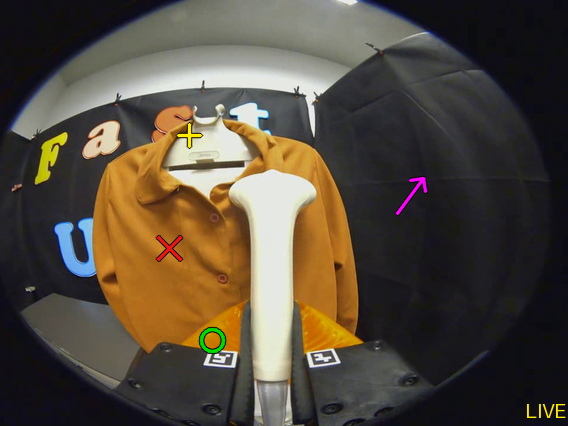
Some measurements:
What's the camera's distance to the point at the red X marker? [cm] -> about 24.2 centimeters
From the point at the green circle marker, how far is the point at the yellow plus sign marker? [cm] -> about 34.3 centimeters
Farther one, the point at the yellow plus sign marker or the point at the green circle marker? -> the point at the yellow plus sign marker
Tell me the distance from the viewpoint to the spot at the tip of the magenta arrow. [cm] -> about 48.2 centimeters
